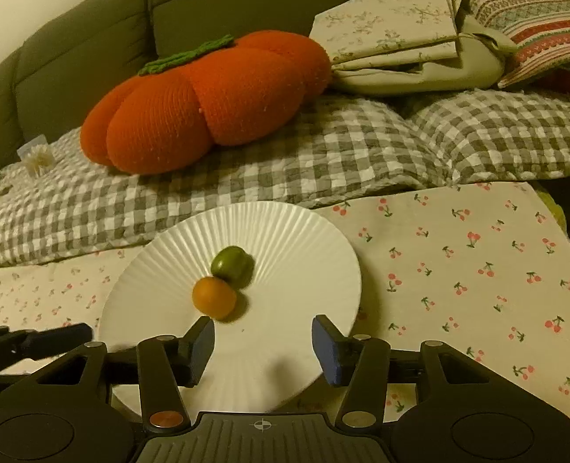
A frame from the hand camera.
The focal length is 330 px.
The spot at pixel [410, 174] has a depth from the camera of 0.309 m.
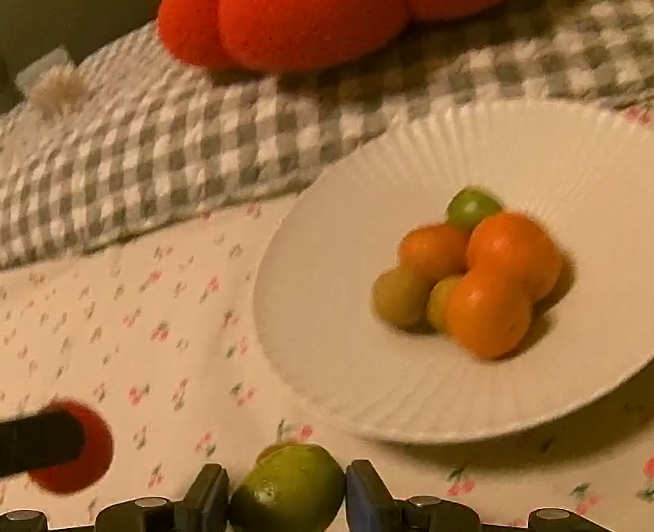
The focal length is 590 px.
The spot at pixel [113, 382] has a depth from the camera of 0.345 m.
